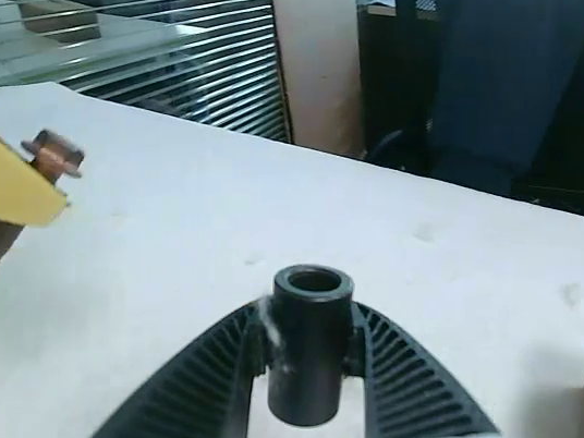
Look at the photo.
Would the sleeve at (309, 345) go between two walls 0.01 m apart? (Y/N) Answer: N
Next: overall length of the sleeve at (309, 345). (Unit: meters) Answer: 0.042 m
